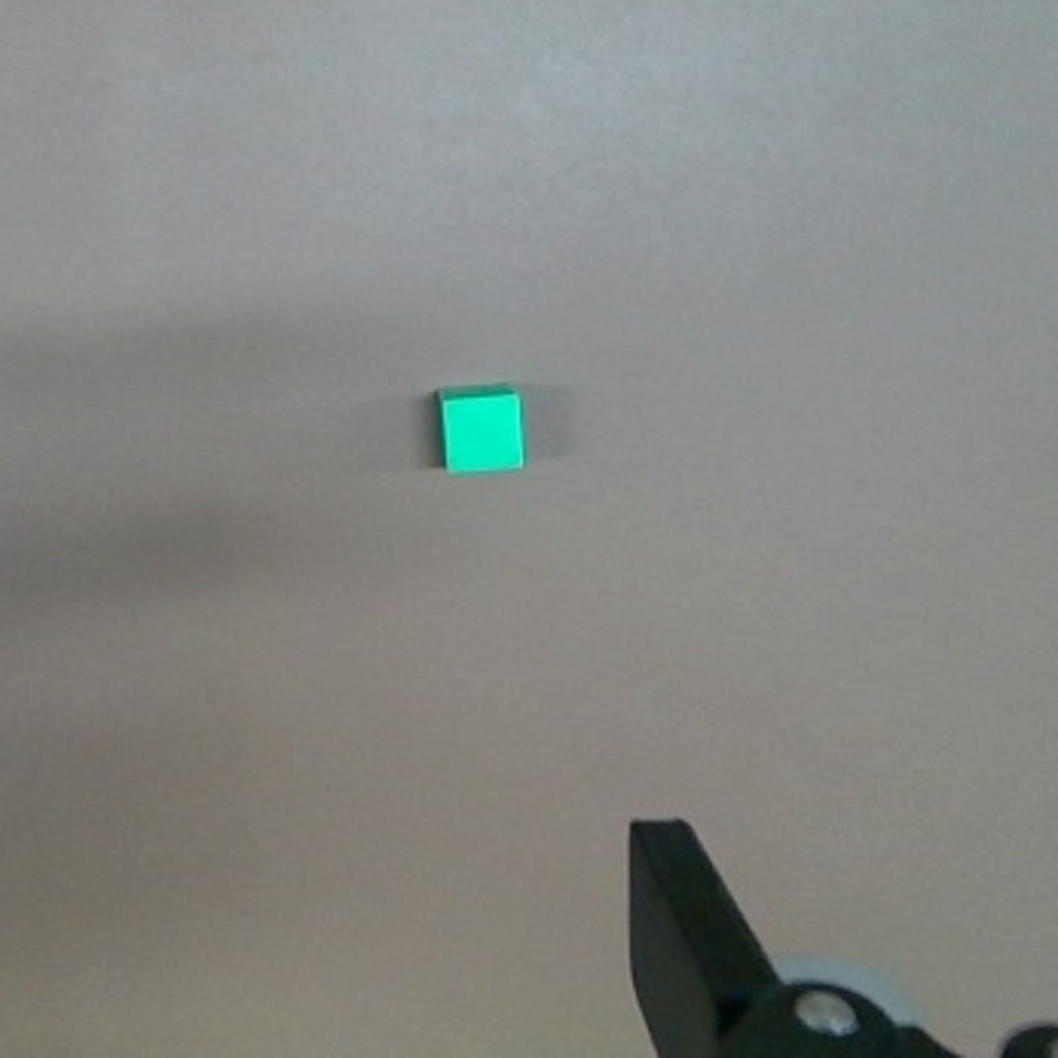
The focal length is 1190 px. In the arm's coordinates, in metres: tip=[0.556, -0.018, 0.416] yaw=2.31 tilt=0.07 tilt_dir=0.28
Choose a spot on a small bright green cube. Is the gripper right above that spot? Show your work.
Small bright green cube: pixel (481, 411)
Where the gripper would land: (359, 381)
Offset right in the picture ≈ 0.057 m
Offset up in the picture ≈ -0.010 m
Picture right, in the arm's axes = (cos(yaw), sin(yaw)) = (cos(2.31), sin(2.31)) = (-0.674, 0.739)
Picture up, in the arm's axes = (-sin(yaw), cos(yaw)) = (-0.739, -0.674)
Move = offset right × picture right + offset up × picture up = 0.057 × (-0.674, 0.739) + (-0.010) × (-0.739, -0.674) = (-0.031, 0.049) m
New position = tip + move = (0.556, -0.018) + (-0.031, 0.049) = (0.525, 0.031) m
Distance to move = √((-0.031)² + 0.049²) = 0.058 m
Lined up (within 0.02 m)? 0.058 ≥ 0.02, so no
